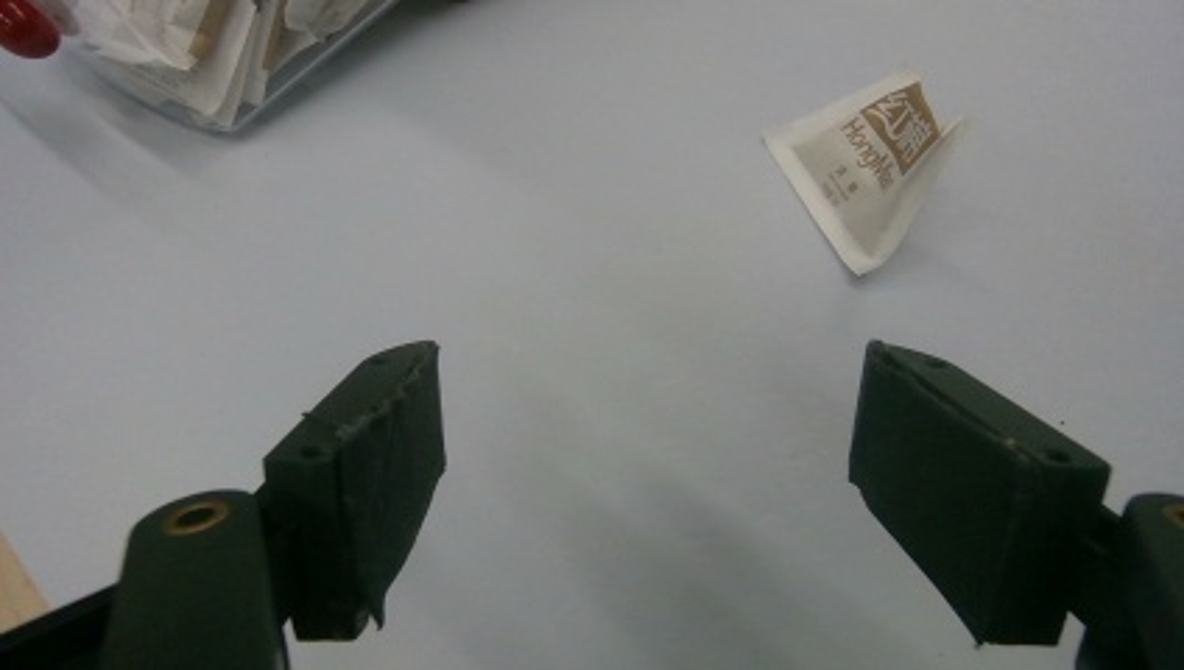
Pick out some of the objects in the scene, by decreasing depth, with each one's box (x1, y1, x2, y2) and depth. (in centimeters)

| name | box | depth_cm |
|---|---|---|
| clear plastic container | [70, 0, 397, 134] | 19.6 |
| white paper sugar packet | [765, 73, 963, 276] | 18.2 |

